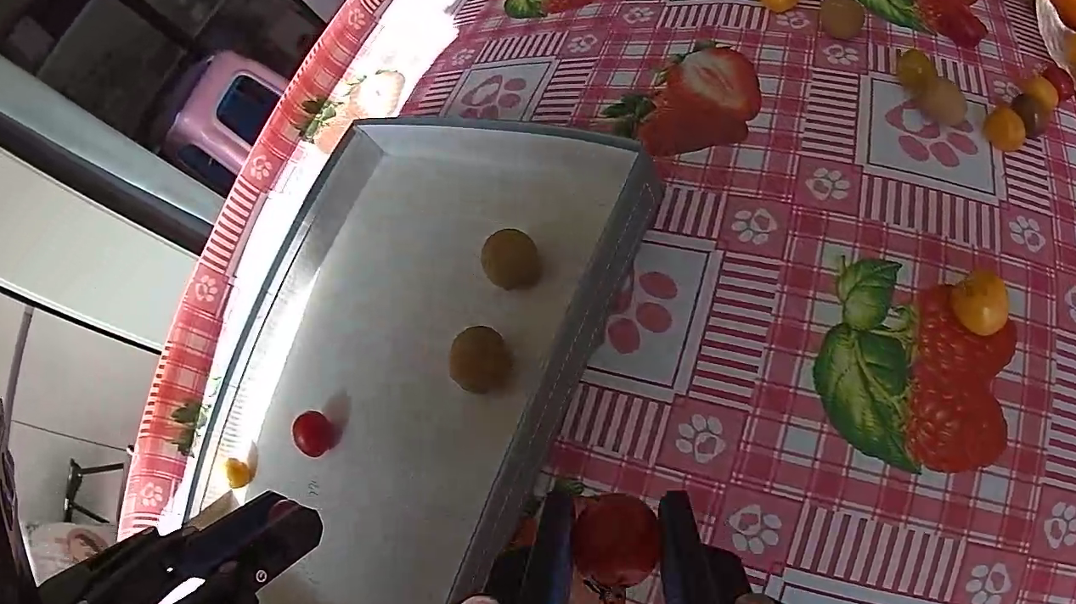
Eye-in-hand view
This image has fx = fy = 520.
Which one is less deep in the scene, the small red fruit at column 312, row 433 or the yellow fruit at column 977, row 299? the yellow fruit
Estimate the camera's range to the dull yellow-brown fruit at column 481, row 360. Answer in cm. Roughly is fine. approximately 21 cm
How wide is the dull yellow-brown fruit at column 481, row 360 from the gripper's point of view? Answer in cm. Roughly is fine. approximately 3 cm
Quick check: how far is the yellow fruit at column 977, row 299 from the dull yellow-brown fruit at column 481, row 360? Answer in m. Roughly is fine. approximately 0.19 m
